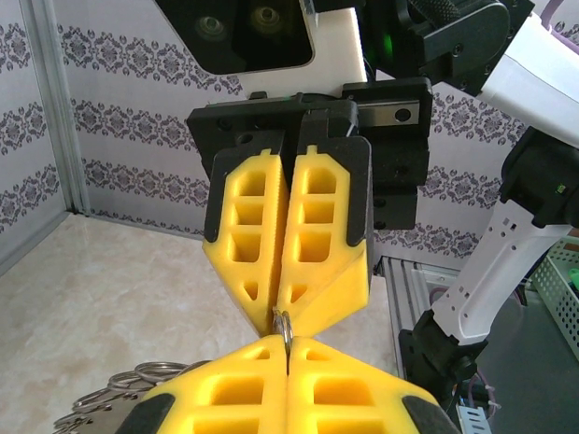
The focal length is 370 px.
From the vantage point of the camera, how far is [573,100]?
28.1 cm

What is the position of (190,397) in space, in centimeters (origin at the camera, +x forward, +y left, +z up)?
(6.3, 1.7, -3.2)

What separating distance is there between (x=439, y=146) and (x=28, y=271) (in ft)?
2.597

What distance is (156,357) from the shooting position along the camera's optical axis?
1.807 feet

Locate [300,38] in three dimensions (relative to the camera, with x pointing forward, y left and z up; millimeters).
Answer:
(116, -3, 56)

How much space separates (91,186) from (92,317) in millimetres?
373

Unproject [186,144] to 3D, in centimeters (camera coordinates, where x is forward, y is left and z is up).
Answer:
(75.9, 21.3, 15.0)

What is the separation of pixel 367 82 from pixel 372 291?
2.123ft

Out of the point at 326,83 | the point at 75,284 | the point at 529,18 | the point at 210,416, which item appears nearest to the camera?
the point at 210,416

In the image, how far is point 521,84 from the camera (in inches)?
9.99

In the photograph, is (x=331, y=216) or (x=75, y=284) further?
(x=75, y=284)

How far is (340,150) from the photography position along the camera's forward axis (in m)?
0.127

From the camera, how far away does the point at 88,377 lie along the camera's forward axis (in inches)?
20.04

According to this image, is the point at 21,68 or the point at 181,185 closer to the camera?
the point at 21,68

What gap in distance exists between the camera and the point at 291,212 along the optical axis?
0.122 metres

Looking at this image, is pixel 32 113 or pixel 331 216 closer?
pixel 331 216

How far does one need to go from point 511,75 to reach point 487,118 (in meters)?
0.467

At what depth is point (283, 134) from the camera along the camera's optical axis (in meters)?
0.143

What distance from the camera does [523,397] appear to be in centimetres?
58.9

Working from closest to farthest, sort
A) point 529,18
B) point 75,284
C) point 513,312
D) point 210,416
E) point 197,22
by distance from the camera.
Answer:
point 210,416
point 197,22
point 529,18
point 75,284
point 513,312

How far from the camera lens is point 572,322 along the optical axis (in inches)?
26.88

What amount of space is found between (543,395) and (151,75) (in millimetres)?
885

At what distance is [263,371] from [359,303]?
6.1cm
